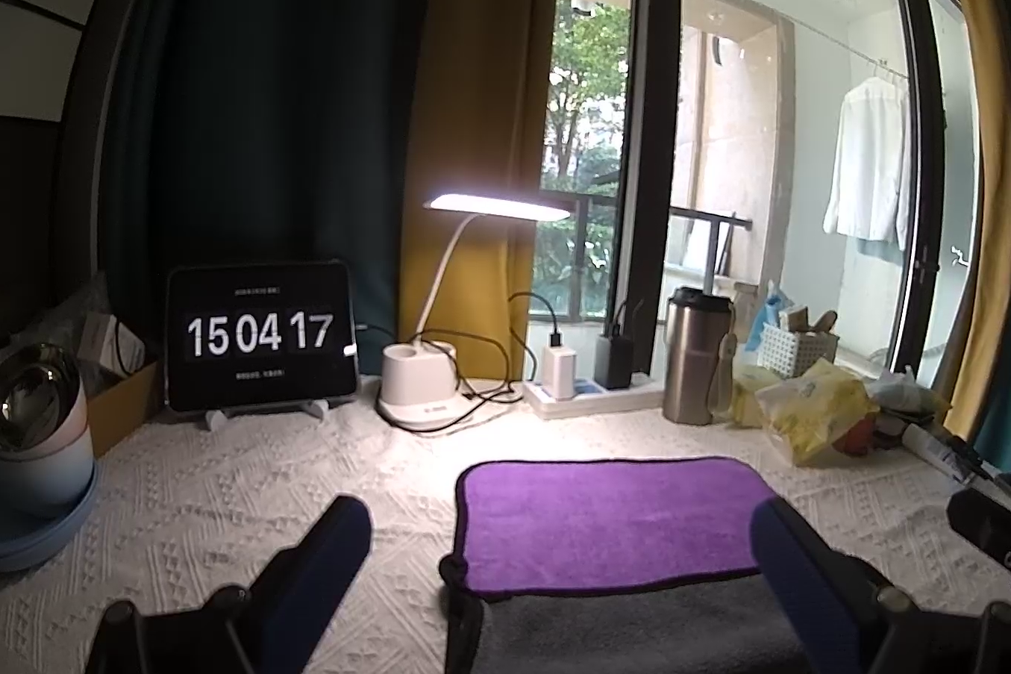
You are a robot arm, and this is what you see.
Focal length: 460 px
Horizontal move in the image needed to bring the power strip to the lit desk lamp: left.
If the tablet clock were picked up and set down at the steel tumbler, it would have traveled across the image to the right.
